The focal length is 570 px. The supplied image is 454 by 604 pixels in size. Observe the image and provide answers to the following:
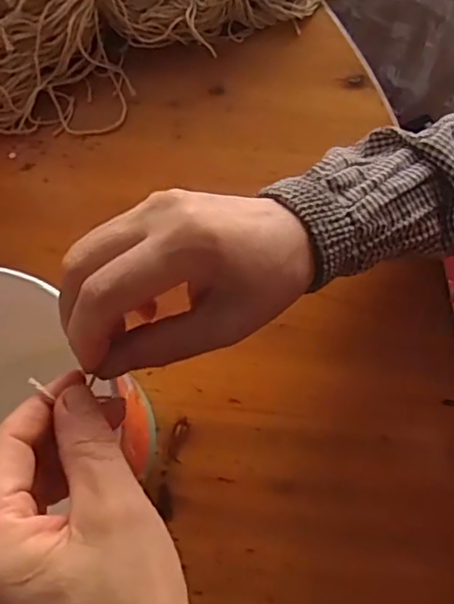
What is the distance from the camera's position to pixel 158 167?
0.458 m

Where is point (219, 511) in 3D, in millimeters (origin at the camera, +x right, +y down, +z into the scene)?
(-1, 132, 382)

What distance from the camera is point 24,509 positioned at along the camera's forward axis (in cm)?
20.8

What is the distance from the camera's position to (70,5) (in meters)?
0.454

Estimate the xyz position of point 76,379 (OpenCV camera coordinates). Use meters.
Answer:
(-0.059, 0.030, 0.245)

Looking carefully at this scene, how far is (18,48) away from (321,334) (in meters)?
0.326

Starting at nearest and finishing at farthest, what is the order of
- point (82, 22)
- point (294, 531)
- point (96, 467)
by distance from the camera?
1. point (96, 467)
2. point (294, 531)
3. point (82, 22)

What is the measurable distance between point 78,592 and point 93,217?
1.014 feet

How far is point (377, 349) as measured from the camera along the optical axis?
39.4 cm

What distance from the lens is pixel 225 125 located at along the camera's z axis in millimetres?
464

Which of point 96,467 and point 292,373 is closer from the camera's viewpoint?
point 96,467

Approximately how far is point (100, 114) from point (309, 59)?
0.182 m

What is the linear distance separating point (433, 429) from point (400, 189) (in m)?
0.174

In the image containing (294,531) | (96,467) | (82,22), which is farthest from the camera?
(82,22)

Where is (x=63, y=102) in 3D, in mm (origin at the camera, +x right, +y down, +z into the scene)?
(-133, -169, 485)

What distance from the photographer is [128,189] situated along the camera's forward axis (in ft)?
1.488

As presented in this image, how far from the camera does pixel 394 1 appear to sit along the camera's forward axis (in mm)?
597

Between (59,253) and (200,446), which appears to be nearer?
(200,446)

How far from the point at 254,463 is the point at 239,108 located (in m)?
0.278

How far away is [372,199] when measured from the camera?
283 millimetres

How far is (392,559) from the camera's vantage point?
36.1cm

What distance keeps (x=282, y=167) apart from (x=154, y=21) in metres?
0.161

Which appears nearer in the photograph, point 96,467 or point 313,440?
point 96,467
